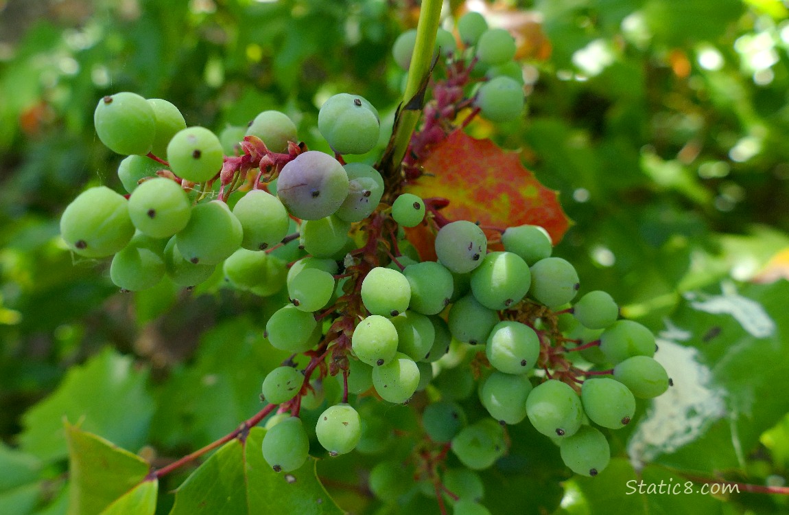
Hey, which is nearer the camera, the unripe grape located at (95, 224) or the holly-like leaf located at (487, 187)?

The unripe grape.

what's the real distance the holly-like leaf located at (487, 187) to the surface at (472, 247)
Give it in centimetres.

2.5 cm.

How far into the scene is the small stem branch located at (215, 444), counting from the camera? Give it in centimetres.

11.9 cm.

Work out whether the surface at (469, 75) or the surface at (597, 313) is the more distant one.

The surface at (469, 75).

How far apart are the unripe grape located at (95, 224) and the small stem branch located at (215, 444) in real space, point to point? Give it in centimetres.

5.3 cm.

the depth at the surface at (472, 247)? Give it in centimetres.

9.7 cm.

